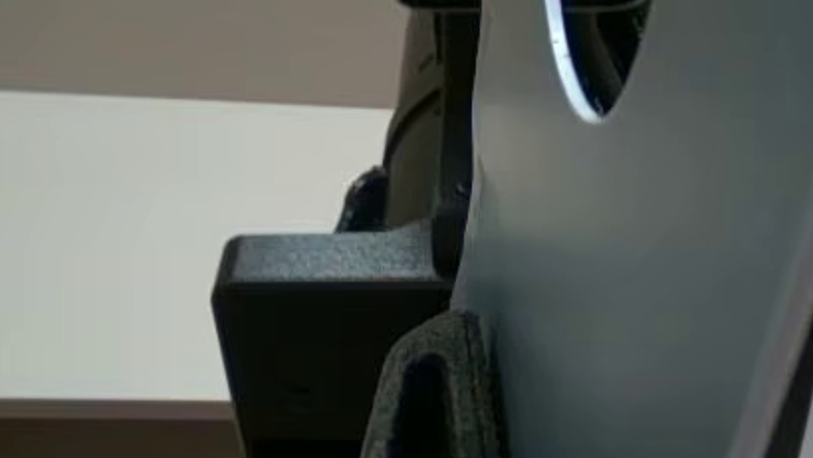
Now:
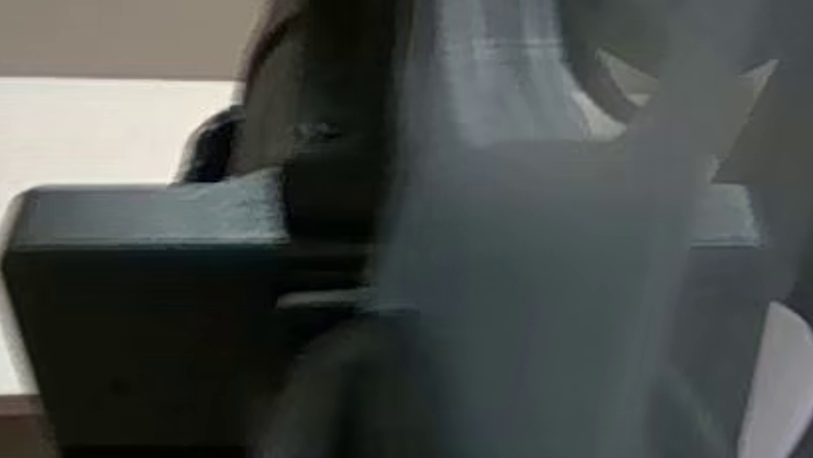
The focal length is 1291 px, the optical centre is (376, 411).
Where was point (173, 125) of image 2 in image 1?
[252, 145]
